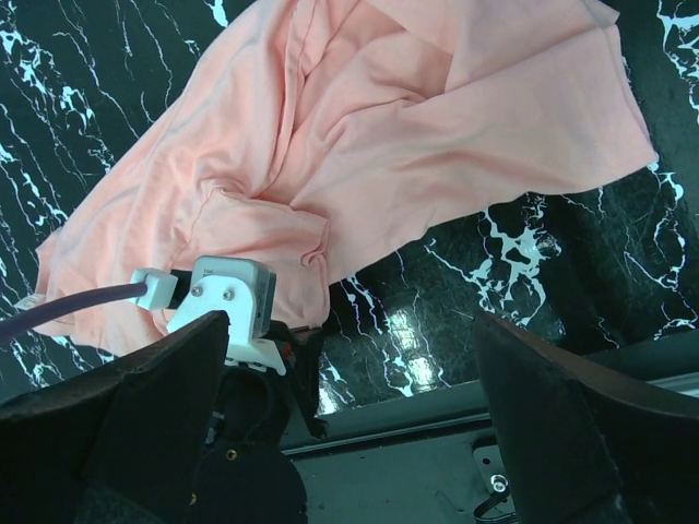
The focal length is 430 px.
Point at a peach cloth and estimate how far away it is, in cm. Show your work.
Pixel: (335, 128)
Opposite edges: (118, 163), (648, 163)
Apparent span = 648 − 118 = 530 px
True span ≈ 43.4 cm
Distance from the camera = focal length × true span / apparent span = 430 × 43.4 / 530 = 35.2 cm
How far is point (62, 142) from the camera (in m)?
0.429
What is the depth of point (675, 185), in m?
0.265
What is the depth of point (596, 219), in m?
0.286
